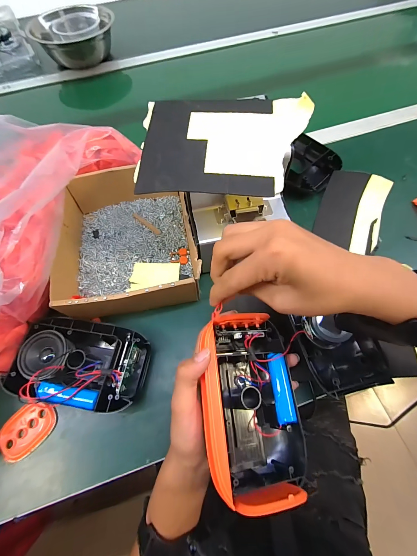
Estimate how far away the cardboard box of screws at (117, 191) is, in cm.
36.8
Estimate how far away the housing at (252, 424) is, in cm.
25.6
